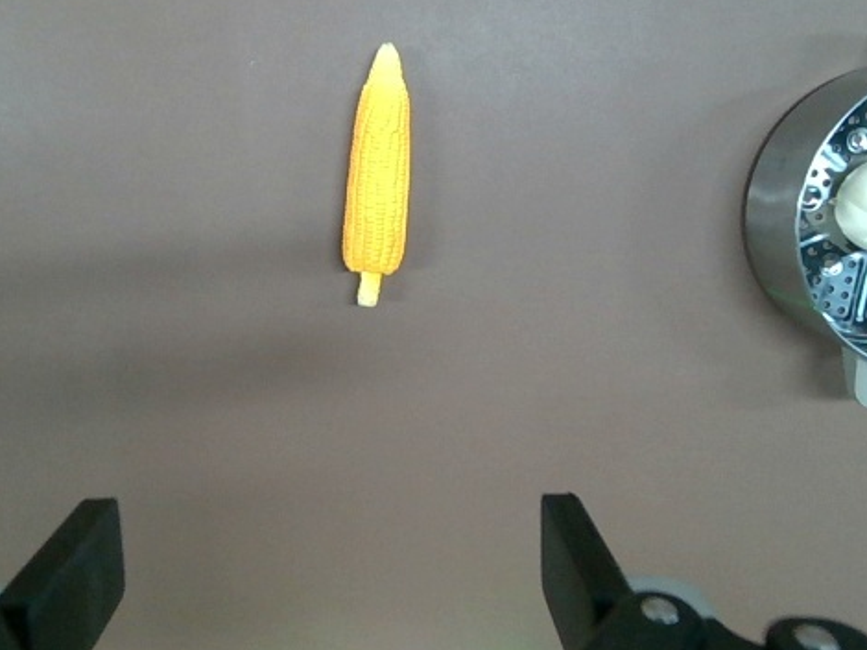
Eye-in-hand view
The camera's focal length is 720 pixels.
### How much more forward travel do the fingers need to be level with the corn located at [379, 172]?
0.40 m

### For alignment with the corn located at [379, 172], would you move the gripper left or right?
right

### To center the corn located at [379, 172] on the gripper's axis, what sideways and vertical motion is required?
right 0.01 m, up 0.07 m

